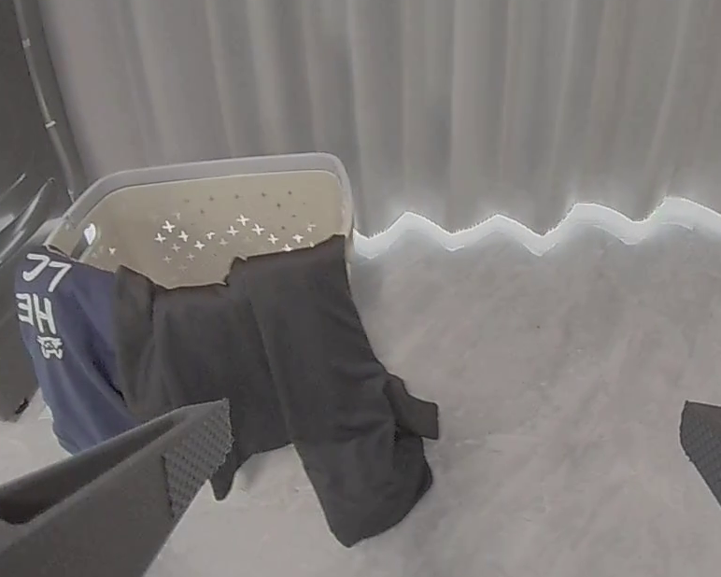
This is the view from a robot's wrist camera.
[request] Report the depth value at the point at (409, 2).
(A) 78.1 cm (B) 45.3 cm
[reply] (A) 78.1 cm
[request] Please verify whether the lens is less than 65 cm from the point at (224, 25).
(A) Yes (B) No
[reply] (B) No
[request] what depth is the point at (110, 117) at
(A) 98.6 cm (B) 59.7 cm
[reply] (A) 98.6 cm
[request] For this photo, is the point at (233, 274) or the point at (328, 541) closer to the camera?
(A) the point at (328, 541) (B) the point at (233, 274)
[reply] (B) the point at (233, 274)
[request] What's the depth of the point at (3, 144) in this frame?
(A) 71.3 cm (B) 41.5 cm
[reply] (A) 71.3 cm
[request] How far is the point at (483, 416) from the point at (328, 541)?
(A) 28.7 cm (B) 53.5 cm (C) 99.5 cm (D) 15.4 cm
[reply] (A) 28.7 cm
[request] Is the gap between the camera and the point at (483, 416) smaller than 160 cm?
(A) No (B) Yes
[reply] (B) Yes
